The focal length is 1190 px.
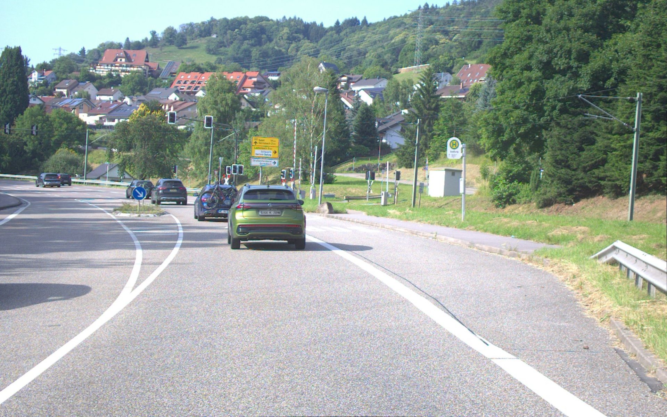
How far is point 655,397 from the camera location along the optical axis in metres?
8.82

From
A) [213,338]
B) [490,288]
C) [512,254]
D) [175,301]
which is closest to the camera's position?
[213,338]

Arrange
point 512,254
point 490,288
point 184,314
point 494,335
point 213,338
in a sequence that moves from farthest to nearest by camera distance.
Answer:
point 512,254 → point 490,288 → point 184,314 → point 494,335 → point 213,338

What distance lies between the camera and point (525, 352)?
36.7 ft

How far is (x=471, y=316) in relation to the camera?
46.4 feet

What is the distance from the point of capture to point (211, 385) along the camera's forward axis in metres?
9.19

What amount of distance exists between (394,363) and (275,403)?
2089mm

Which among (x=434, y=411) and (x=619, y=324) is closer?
(x=434, y=411)

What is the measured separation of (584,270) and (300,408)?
12688 mm

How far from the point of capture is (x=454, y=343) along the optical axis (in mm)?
11782

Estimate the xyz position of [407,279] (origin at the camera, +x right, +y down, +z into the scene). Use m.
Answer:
(1.24, 1.20, 19.30)

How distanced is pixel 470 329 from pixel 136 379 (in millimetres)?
4673

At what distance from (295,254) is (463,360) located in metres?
15.2

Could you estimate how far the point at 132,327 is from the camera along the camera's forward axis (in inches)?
503

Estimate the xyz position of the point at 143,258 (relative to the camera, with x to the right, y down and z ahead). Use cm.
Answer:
(-374, 107, 2375)

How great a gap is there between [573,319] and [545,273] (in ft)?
23.4

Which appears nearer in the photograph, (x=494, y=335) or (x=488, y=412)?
(x=488, y=412)

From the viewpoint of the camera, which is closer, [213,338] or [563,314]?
[213,338]

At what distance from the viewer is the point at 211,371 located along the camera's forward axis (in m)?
9.78

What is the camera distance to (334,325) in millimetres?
13142

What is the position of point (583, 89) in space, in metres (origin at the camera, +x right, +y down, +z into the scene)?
(16.84, -7.62, 79.59)

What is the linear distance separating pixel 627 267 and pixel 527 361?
30.5ft

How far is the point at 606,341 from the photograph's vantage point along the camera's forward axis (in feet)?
39.6
